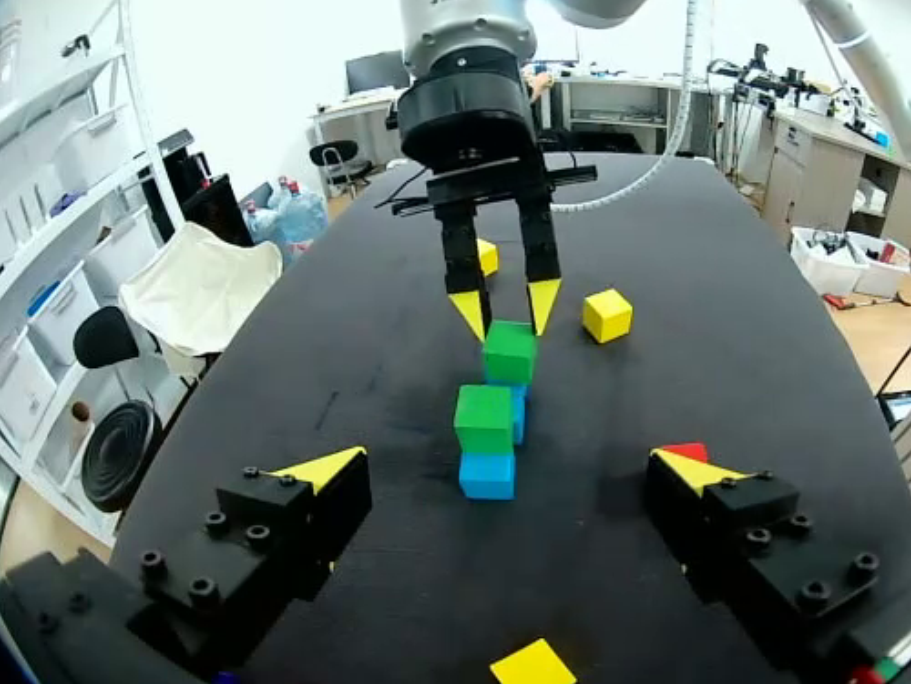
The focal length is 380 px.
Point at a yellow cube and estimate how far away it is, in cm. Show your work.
Pixel: (607, 314)
Edge pixels: (599, 294), (616, 336)
Size in the image = sqrt((616 - 599)^2 + (336 - 294)^2) = 45 px
True size: about 3.9 cm
Depth = focal length * true size / size in the image = 380 * 3.9 / 45 = 32.9 cm
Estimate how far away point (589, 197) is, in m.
0.553
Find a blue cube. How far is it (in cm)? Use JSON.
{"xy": [485, 475], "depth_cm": 21.0}
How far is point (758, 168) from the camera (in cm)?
192.8
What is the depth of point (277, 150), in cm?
211.5
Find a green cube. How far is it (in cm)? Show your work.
Pixel: (481, 405)
Edge pixels: (483, 385), (483, 453)
Size in the image = 453 - 385 = 68 px
True size: about 4.0 cm
Depth = focal length * true size / size in the image = 380 * 4.0 / 68 = 22.4 cm
